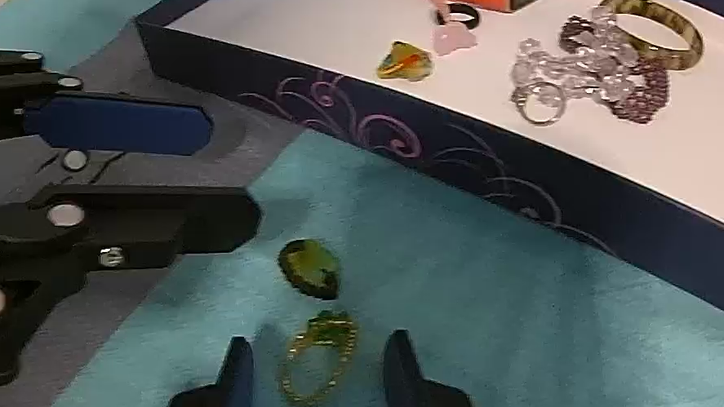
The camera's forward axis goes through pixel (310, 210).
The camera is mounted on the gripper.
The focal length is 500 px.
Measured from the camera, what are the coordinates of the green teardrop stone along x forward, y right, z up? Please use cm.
(14.2, -0.1, -1.2)
